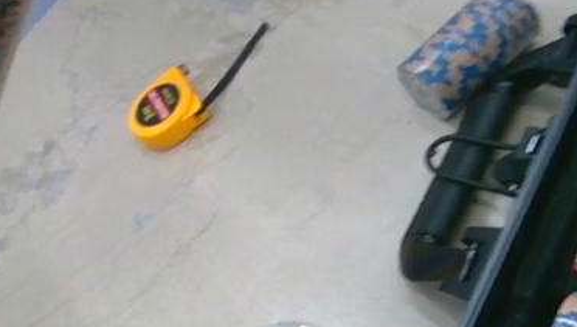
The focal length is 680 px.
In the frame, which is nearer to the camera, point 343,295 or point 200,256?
point 343,295

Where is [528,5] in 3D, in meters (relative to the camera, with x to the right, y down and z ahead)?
(0.123, -0.082, 0.393)

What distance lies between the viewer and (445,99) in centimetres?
39.2

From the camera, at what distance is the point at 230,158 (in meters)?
0.471

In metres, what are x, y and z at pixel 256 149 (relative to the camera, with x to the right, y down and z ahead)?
(-0.023, -0.009, 0.465)

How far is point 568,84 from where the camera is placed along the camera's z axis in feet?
1.162

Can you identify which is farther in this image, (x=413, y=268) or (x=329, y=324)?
(x=329, y=324)

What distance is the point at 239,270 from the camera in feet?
1.361

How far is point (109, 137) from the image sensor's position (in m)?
0.544

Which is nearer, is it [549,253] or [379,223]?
[549,253]

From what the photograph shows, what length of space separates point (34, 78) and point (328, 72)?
0.330m

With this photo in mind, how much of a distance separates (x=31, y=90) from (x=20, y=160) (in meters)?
0.090

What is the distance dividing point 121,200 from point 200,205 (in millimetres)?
75

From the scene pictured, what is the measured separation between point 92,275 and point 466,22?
0.949 ft

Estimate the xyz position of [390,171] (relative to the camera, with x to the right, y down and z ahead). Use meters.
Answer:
(0.056, 0.005, 0.410)

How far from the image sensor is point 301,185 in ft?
1.415

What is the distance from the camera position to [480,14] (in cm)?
39.4

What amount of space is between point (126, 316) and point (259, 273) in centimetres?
9.9

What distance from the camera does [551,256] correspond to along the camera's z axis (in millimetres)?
302

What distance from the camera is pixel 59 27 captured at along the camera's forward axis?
0.680 m

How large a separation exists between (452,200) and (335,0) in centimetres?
21.2

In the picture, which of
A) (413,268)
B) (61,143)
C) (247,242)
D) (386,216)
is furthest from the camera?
(61,143)

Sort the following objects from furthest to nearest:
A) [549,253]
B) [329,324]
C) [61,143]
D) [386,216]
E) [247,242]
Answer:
[61,143] → [247,242] → [386,216] → [329,324] → [549,253]
